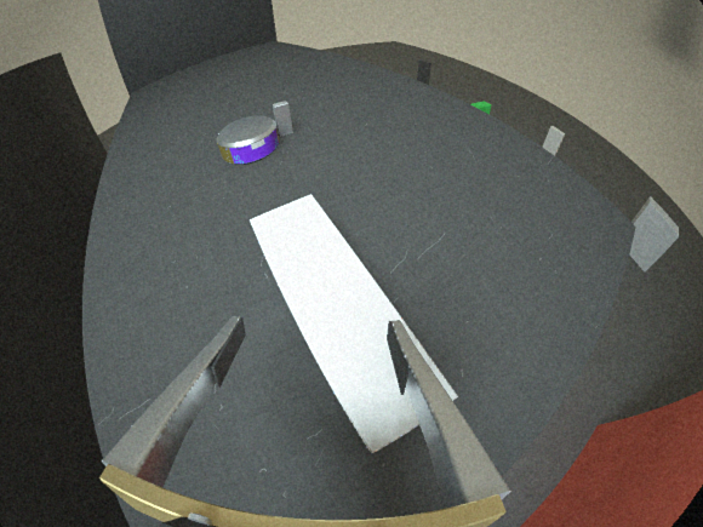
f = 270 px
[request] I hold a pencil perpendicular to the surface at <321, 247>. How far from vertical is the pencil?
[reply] 0 deg.
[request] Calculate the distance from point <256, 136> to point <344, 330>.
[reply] 27 cm.
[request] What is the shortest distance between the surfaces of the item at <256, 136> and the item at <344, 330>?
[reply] 15 cm.
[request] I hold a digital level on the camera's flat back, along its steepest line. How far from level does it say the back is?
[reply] 34 deg.
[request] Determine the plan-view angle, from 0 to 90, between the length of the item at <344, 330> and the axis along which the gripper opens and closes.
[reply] 61 deg.
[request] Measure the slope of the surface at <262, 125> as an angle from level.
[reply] 1 deg.
